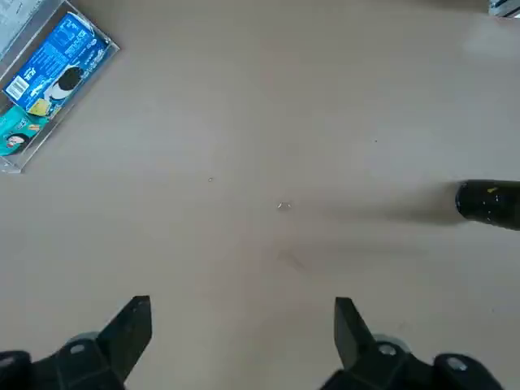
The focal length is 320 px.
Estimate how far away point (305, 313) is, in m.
0.657
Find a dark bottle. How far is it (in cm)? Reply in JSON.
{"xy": [490, 202], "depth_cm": 56.1}
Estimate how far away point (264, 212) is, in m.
0.633
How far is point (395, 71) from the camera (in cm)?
61.9
